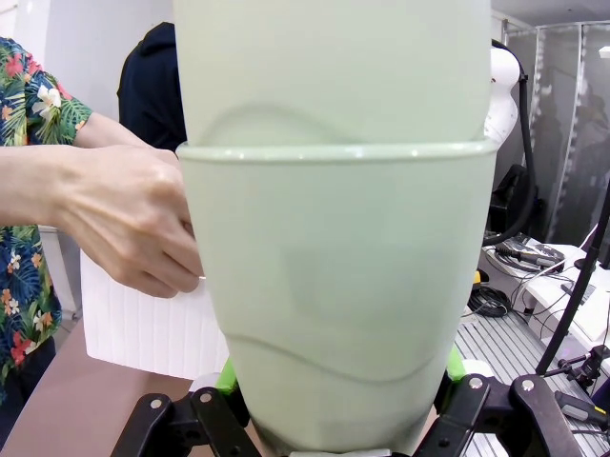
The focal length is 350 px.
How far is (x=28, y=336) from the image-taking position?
1.568ft

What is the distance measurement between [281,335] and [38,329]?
697 mm

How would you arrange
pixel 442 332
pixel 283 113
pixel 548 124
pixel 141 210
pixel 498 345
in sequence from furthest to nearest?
pixel 548 124 → pixel 498 345 → pixel 141 210 → pixel 442 332 → pixel 283 113

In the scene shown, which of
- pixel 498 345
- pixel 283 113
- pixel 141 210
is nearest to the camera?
pixel 283 113

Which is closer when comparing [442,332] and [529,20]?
[442,332]

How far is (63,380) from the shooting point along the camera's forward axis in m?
0.399

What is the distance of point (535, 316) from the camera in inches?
32.85

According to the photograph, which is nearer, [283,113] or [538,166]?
[283,113]

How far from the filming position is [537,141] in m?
2.843

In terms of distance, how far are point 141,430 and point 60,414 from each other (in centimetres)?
44.0

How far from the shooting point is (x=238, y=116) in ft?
0.204

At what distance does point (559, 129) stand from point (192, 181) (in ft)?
11.664

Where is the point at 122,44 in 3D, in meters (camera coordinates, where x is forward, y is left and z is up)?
(2.053, 1.392, 1.440)

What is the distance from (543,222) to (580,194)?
19.75 inches

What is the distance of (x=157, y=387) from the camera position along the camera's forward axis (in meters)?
0.432

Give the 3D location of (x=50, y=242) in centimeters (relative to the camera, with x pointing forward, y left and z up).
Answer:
(161.5, 148.6, -3.9)

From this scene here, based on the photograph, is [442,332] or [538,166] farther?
[538,166]

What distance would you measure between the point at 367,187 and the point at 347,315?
27 mm

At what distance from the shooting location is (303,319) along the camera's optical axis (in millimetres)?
72

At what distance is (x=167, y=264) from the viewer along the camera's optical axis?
0.214 meters

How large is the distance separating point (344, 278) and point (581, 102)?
3471 mm

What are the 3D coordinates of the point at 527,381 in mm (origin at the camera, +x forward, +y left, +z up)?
(85, -68, -45)

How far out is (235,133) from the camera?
0.209 feet
